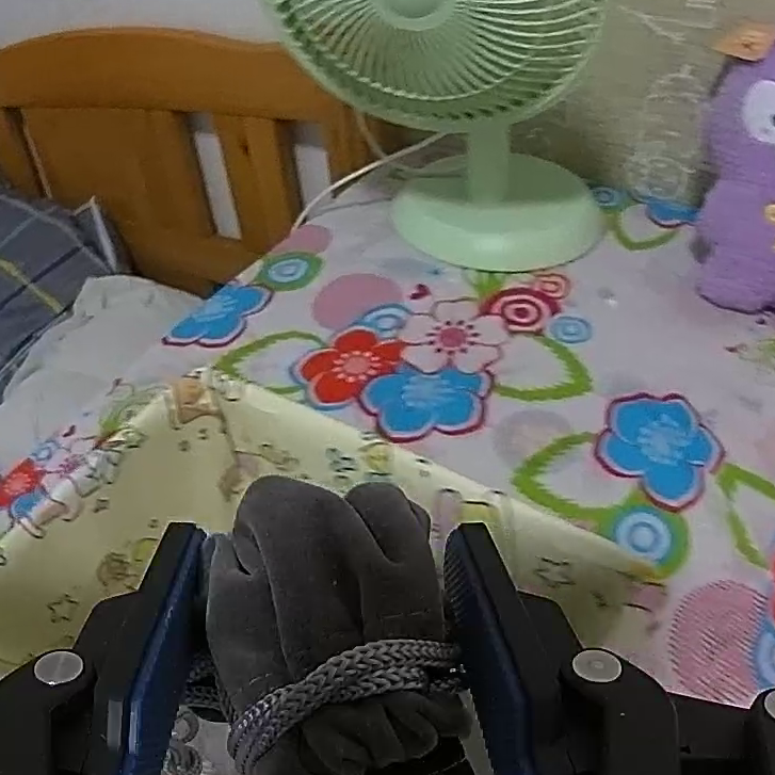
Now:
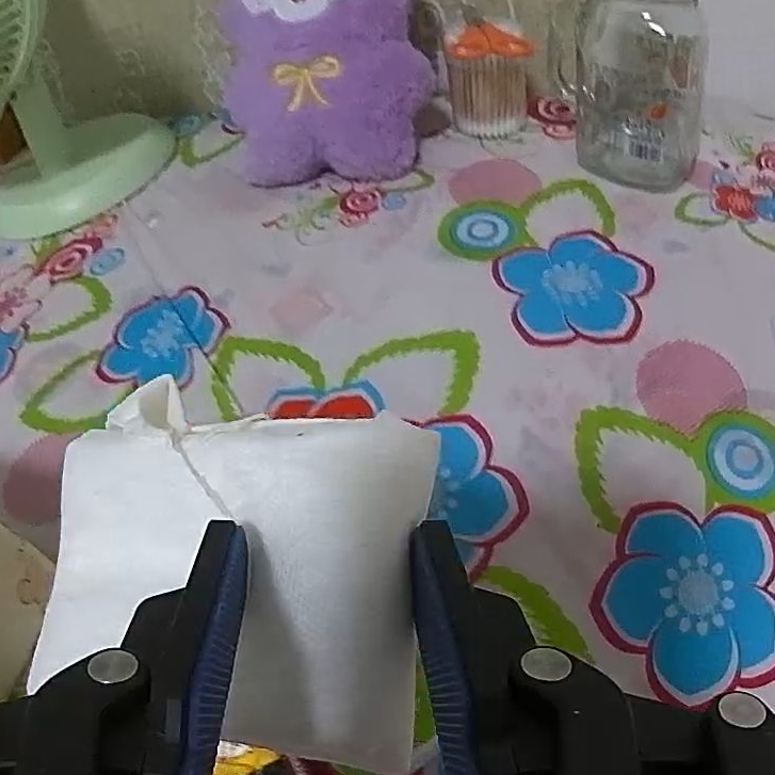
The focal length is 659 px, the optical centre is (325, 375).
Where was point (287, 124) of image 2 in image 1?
[767, 260]
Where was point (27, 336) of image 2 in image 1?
[494, 386]
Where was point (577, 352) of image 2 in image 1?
out of view
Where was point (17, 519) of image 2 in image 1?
hidden
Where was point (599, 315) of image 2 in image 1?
out of view
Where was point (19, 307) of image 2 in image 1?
[473, 347]
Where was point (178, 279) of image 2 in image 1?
[660, 380]
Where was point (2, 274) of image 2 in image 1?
[435, 297]
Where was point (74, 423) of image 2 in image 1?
[583, 510]
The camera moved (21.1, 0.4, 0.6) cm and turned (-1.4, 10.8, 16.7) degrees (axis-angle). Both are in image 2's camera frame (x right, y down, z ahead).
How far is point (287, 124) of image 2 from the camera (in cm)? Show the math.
In image 1: (767, 260)
Lens distortion: too large to triangulate
Depth ~ 39.8 cm
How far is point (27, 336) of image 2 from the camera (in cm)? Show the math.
In image 1: (494, 386)
Lens distortion: too large to triangulate
Depth ~ 38.1 cm
